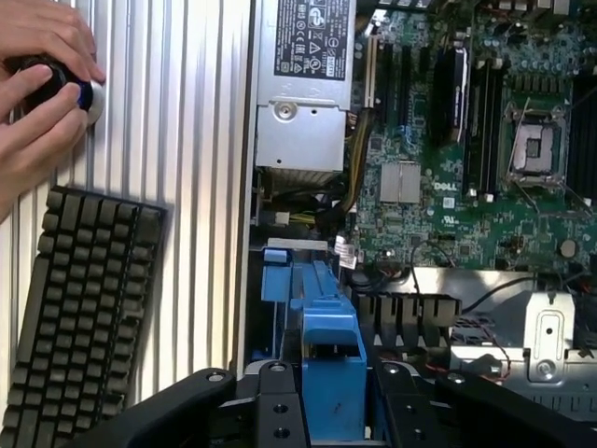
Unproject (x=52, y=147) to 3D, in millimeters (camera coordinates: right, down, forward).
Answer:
(-242, -79, 358)

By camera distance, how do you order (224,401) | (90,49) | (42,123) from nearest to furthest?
(224,401) < (42,123) < (90,49)

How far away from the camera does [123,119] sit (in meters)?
0.421

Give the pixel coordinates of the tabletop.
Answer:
[201,140]

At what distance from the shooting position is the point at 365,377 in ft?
0.375

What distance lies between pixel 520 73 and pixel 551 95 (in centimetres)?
4.5

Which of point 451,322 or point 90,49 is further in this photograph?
point 90,49

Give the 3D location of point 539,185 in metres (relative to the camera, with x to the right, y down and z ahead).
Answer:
(0.279, -0.050, 0.420)

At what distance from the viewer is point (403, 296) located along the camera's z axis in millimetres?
352

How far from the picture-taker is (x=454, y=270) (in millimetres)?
432

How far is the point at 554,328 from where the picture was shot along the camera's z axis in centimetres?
34.4

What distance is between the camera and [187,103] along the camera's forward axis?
42.4 cm

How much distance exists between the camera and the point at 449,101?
1.161 ft

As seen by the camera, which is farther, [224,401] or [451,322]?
[451,322]

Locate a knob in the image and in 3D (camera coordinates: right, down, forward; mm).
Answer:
(89,98), at (-227, -141, 394)

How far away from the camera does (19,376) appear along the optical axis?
394 millimetres

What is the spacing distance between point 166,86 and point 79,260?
218 millimetres

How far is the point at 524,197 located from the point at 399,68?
0.203 metres

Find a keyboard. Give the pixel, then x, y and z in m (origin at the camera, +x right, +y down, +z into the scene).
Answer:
[79,309], at (-0.237, 0.088, 0.394)

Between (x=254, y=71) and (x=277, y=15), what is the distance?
43 millimetres
